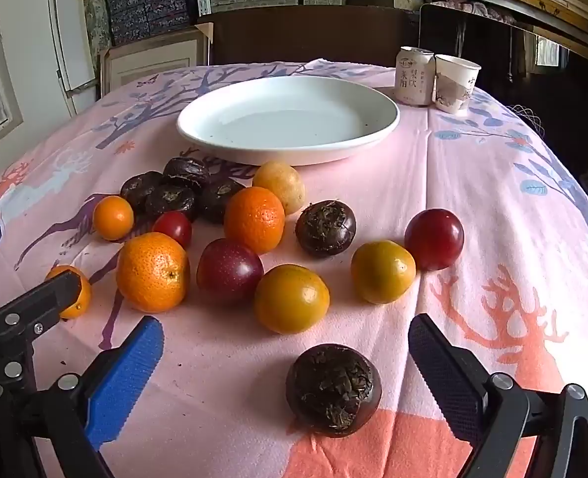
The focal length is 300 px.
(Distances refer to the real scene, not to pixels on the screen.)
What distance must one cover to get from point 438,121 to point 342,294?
0.320m

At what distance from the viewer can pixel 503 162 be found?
10.83 inches

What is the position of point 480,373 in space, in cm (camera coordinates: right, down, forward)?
(5.3, 3.8, 6.8)

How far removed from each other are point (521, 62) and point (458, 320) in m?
2.691

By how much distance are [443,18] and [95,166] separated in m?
1.170

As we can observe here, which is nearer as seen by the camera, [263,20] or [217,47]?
[263,20]

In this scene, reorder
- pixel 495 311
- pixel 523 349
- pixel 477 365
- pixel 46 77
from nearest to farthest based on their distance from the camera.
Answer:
pixel 477 365 → pixel 523 349 → pixel 495 311 → pixel 46 77

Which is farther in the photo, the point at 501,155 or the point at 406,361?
the point at 501,155

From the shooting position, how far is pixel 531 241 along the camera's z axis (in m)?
0.192

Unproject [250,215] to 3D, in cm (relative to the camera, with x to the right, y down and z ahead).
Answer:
(-2.6, -1.4, 18.0)

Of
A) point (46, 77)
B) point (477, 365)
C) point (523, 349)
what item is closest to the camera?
point (477, 365)

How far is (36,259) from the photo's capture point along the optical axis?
205mm

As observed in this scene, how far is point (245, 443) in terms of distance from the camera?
11.6cm

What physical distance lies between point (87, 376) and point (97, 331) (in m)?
0.116

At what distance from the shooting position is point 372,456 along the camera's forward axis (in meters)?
0.109

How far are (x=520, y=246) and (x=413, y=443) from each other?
0.559 feet

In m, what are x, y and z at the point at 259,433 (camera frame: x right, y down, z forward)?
(-0.015, 0.090, 0.120)

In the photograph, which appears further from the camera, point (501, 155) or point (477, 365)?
point (501, 155)

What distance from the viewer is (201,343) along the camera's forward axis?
15.7 cm

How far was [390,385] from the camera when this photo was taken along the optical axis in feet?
0.444

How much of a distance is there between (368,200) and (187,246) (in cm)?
14.8

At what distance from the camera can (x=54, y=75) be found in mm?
945

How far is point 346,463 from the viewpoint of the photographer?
10.8cm
